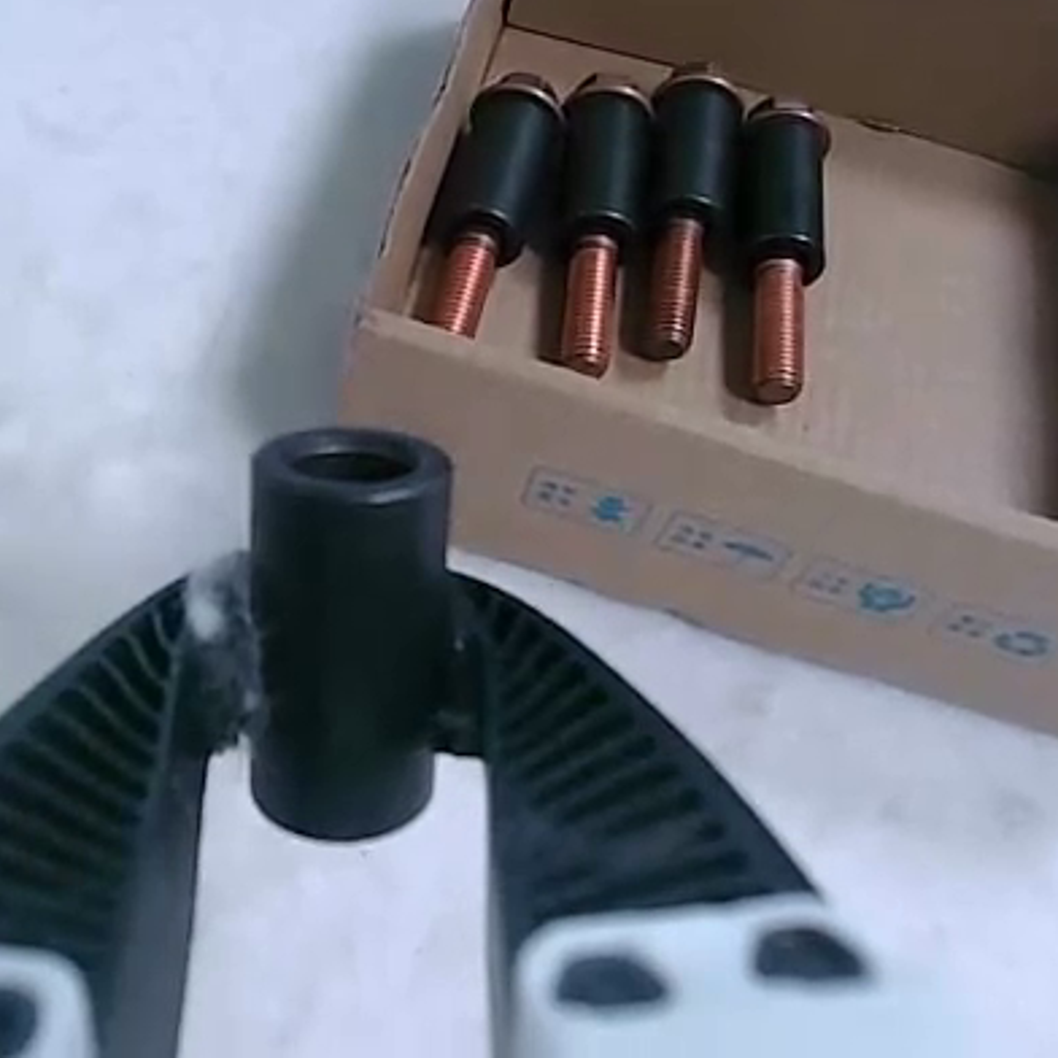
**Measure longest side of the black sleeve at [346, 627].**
About 4.2 centimeters

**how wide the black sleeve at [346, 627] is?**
About 2.0 centimeters

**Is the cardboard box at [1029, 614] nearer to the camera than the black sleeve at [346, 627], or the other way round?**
The black sleeve

